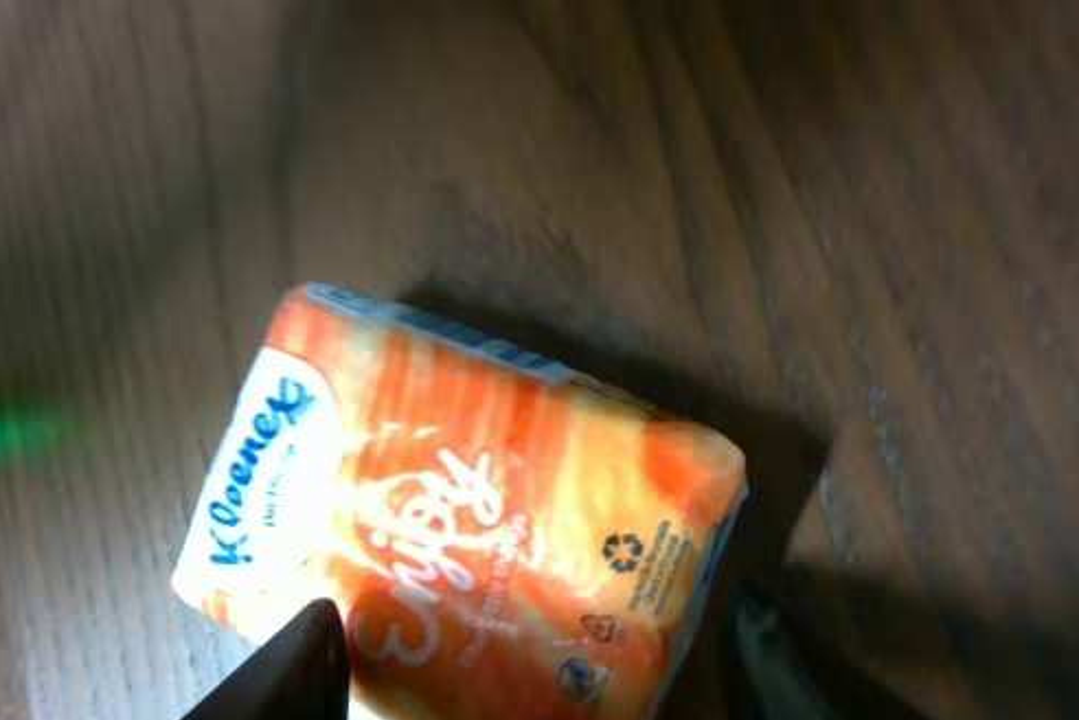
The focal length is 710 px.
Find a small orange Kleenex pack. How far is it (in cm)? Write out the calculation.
Position in the image: (452, 490)
Endpoints: (224, 442), (687, 641)
Size in the image = sqrt((687 - 224)**2 + (641 - 442)**2) = 504 px
Physical size ~ 7.3 cm
Distance from the camera = focal length * physical size / size in the image = 710 * 7.3 / 504 = 10.3 cm
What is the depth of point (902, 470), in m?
0.100
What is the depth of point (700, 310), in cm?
11.2
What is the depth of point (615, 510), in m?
0.089
